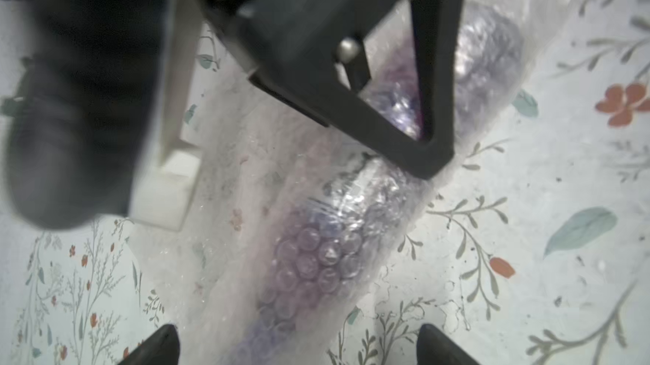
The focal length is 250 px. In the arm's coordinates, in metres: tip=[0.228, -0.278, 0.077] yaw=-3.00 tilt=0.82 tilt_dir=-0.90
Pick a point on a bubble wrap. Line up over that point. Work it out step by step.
Bubble wrap: at (229, 214)
Where the gripper would land: (351, 306)
Offset right in the picture: about -0.099 m
Offset up in the picture: about 0.059 m
Picture right, in the arm's axes = (cos(yaw), sin(yaw)) = (cos(-3.00), sin(-3.00)) = (-0.990, -0.141)
Picture up, in the arm's axes = (-sin(yaw), cos(yaw)) = (0.141, -0.990)
Move = offset right * picture right + offset up * picture up = -0.099 * (-0.990, -0.141) + 0.059 * (0.141, -0.990) = (0.106, -0.044) m
Goal = tip + move = (0.228, -0.278) + (0.106, -0.044) = (0.334, -0.322) m
Length of the move = sqrt(0.106^2 + (-0.044)^2) = 0.115 m
Lined up before the move (within 0.02 m)? 0.115 >= 0.02, so no
